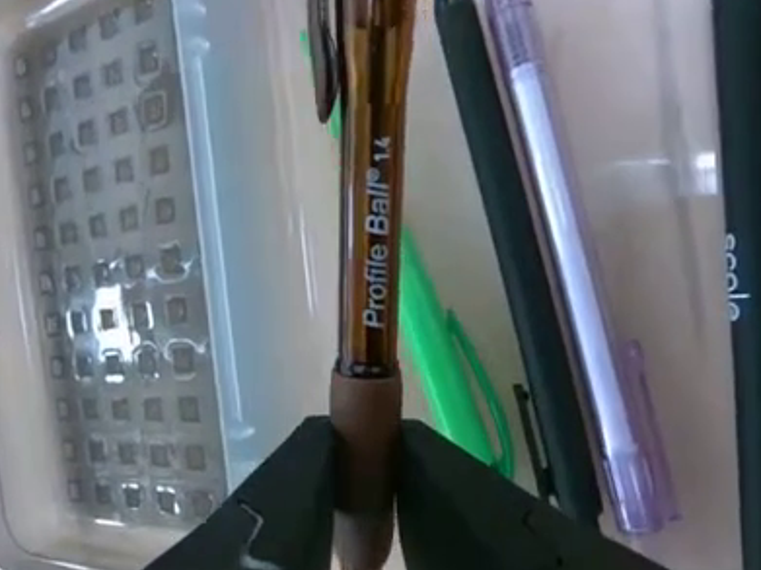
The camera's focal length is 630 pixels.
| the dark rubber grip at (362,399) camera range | 9.4 cm. |
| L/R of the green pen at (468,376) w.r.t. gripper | Right. |
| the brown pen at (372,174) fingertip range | 4.7 cm. |
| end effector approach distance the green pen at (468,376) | 4.4 cm. |
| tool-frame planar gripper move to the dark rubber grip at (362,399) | 0.1 cm to the left, 1.4 cm up. |
